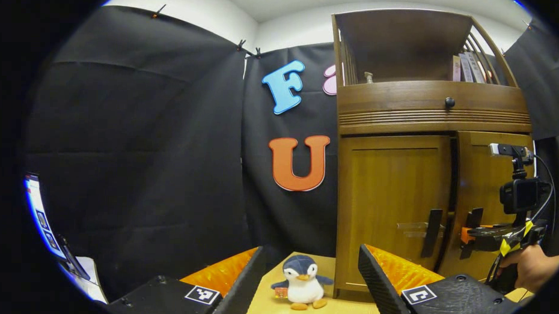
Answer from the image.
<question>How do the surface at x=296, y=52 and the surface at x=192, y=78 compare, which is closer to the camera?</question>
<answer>surface at x=192, y=78</answer>
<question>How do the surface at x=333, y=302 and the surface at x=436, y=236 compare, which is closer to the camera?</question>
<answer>surface at x=436, y=236</answer>
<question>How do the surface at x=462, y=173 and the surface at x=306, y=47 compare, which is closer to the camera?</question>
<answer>surface at x=462, y=173</answer>
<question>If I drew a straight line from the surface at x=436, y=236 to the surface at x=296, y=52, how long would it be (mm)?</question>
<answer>1245</answer>
